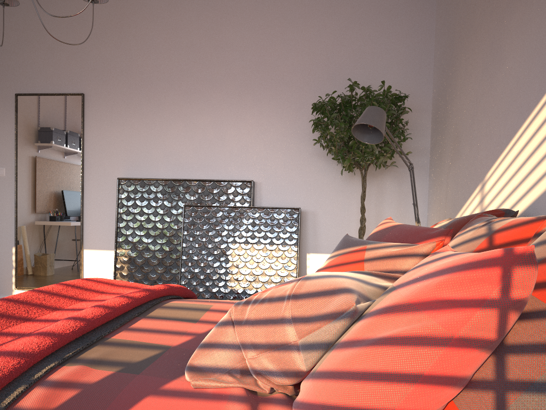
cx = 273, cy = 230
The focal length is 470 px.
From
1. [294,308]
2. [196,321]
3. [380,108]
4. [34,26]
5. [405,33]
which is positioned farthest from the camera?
[34,26]

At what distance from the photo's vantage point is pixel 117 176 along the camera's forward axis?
4366 millimetres

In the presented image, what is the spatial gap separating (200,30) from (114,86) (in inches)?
37.0

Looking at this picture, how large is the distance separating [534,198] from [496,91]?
0.76m

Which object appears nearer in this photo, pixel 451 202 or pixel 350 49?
pixel 451 202

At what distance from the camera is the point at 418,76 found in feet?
13.0

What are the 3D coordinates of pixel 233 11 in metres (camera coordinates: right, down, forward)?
(-0.35, -1.93, 4.16)

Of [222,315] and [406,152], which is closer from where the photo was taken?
[222,315]

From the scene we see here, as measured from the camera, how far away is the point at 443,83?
3.56 m

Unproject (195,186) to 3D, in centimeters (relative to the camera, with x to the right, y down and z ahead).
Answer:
(-69, -39, 419)

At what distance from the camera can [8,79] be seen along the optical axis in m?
4.46

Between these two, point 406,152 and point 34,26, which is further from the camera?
point 34,26

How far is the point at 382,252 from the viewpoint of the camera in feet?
6.04

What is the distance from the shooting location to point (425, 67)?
3965 mm

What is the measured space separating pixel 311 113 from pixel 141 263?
2014 millimetres

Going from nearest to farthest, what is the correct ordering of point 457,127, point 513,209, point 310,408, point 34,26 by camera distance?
point 310,408 → point 513,209 → point 457,127 → point 34,26

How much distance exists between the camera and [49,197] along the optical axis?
4.45 metres

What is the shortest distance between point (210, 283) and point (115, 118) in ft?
5.79

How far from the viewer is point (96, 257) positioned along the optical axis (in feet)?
14.5

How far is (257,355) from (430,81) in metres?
3.42

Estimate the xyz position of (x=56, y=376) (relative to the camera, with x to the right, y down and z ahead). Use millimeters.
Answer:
(-587, 395, 1281)

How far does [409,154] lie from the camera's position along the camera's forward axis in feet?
13.2

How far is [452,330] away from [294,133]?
11.3 ft
